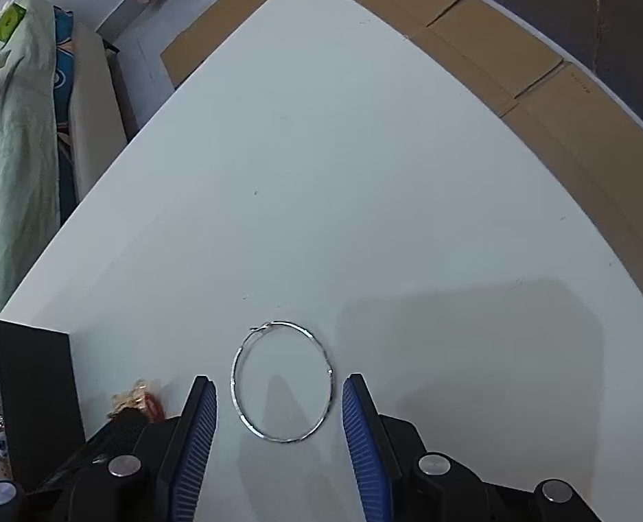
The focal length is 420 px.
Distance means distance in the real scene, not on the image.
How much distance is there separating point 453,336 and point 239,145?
14.9 centimetres

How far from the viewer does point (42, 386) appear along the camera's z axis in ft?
0.728

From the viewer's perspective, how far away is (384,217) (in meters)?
0.166

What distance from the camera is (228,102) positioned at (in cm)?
23.4

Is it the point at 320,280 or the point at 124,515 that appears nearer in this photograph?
the point at 124,515

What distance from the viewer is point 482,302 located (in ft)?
0.455

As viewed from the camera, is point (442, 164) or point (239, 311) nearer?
point (442, 164)

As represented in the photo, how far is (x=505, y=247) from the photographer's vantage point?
13.9cm

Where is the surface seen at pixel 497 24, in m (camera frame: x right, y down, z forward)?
(0.335, -0.436, 0.644)

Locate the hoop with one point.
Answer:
[283,383]

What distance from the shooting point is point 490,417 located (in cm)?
12.7

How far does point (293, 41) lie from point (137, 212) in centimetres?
14.4

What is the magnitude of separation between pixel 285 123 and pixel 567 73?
60.8 cm

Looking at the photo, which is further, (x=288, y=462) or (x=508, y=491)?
(x=288, y=462)

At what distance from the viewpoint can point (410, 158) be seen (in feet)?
0.547

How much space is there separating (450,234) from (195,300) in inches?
5.06

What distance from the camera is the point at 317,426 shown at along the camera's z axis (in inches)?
6.20

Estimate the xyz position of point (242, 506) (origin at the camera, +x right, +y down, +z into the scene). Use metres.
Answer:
(-0.033, 0.110, 0.164)
